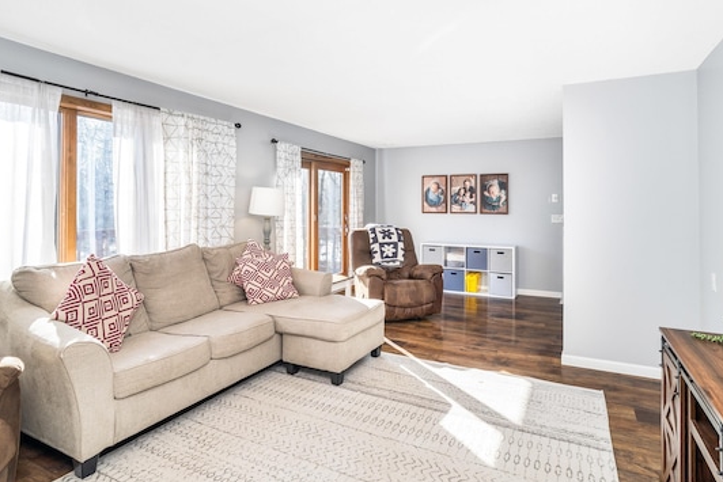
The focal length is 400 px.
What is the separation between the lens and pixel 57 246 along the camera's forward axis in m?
2.95

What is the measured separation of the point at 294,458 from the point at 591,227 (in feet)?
8.97

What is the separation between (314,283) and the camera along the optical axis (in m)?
3.67

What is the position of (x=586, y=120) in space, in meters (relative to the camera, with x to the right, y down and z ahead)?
(1.83, -0.99, 3.15)

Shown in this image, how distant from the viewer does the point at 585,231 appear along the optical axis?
3202 millimetres

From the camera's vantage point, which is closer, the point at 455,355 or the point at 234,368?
the point at 234,368

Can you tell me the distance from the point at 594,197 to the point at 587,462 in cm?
198

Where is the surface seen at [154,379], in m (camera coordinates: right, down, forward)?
(-1.12, 0.75, 2.26)

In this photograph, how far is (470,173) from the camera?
249 inches

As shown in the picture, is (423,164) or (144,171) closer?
(144,171)

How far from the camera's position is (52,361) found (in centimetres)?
198

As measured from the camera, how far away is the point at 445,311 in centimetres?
510

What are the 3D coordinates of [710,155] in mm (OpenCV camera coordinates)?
(2305, -567, 2537)

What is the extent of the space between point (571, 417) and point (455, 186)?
14.6 feet

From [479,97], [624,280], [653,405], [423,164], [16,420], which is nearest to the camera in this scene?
[16,420]

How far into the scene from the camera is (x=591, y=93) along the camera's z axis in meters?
3.12

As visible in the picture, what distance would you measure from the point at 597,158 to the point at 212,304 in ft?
10.8

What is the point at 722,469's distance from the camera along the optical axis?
3.78ft

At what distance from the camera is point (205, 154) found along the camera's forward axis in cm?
384

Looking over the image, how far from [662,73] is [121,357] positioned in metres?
4.06

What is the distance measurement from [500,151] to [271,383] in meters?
4.83

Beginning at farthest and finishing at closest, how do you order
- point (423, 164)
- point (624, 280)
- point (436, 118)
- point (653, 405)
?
point (423, 164) → point (436, 118) → point (624, 280) → point (653, 405)

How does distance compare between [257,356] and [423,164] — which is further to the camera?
[423,164]
